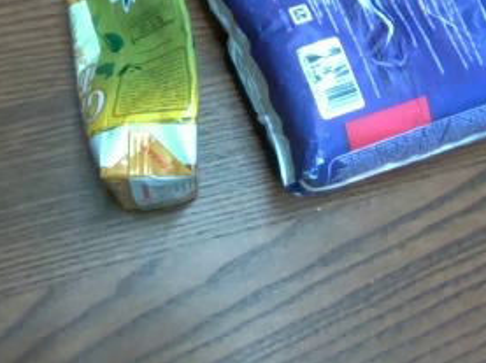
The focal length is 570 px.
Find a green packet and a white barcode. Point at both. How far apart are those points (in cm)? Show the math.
Green packet: pixel (130, 25), depth ≈ 24.0 cm
White barcode: pixel (325, 65), depth ≈ 23.6 cm
Offset in the image plane ≈ 8.3 cm
Depth offset = 24.0 - 23.6 = 0.4 cm
Total distance = √(offset in the image plane² + depth offset²) = √(8.3² + 0.4²) = 8.3 cm
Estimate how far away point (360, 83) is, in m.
0.235
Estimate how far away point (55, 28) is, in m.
0.297
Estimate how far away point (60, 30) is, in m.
0.297
